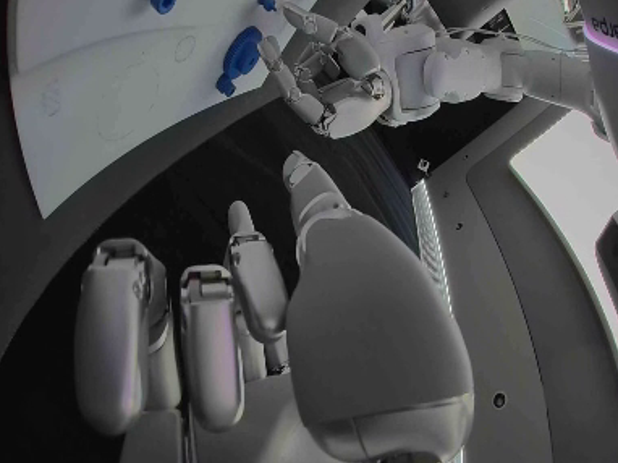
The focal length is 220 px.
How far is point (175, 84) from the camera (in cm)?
17.1
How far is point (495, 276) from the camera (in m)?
1.33
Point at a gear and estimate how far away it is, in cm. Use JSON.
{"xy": [237, 59], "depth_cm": 21.5}
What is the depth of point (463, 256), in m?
1.66
